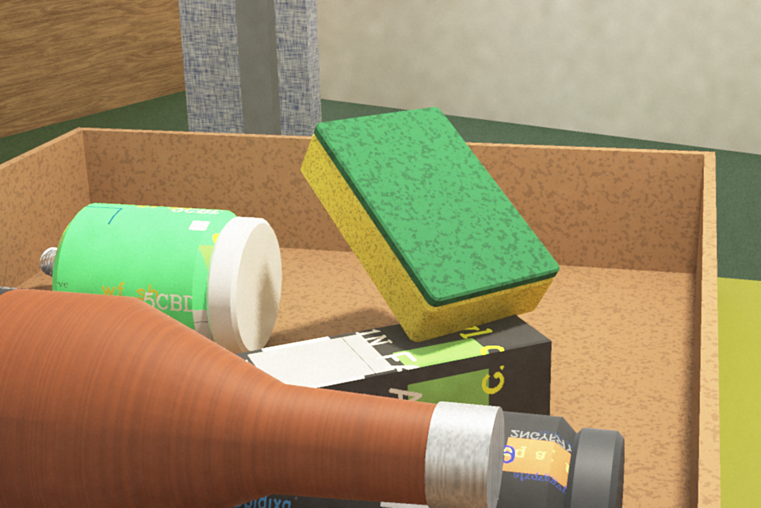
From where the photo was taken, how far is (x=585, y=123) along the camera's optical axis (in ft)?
13.81

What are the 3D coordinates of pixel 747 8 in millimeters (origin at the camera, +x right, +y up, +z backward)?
(1169, 781, -3761)

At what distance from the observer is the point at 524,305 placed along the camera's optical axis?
0.54 meters

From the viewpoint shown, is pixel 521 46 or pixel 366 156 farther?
pixel 521 46

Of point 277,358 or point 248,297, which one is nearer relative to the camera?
point 277,358

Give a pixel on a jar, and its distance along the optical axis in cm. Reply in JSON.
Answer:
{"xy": [178, 267], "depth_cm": 55.7}

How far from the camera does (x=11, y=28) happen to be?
4328 mm

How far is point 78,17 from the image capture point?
4574 mm

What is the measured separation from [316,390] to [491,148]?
381mm

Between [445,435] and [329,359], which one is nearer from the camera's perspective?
[445,435]

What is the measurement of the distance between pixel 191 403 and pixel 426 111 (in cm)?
28.4

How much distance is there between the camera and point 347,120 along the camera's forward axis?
0.56 m

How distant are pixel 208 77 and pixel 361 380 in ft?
10.84

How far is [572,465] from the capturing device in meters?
0.36

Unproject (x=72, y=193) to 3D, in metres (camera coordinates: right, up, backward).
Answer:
(-0.197, 0.039, -0.756)

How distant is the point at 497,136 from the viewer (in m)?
4.19

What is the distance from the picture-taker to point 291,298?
0.67 meters

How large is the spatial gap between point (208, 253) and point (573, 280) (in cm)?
23.1
